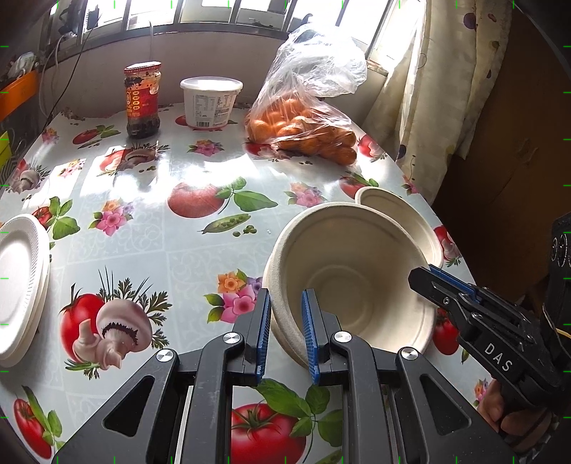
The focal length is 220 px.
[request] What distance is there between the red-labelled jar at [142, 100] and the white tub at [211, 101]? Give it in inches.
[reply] 4.8 inches
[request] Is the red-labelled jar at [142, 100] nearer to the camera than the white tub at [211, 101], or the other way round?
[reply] the red-labelled jar
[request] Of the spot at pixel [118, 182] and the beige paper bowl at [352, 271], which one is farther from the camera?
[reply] the spot at pixel [118, 182]
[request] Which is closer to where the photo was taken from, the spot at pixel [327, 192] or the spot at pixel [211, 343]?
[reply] the spot at pixel [211, 343]
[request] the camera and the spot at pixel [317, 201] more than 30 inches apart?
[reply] no
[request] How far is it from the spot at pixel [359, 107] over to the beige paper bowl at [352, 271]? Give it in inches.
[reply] 25.9 inches
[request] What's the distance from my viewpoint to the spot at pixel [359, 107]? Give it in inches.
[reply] 23.9 inches
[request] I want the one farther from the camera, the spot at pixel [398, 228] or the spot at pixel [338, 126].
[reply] the spot at pixel [338, 126]
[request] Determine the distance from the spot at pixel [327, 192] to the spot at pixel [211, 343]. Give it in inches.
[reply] 10.8 inches
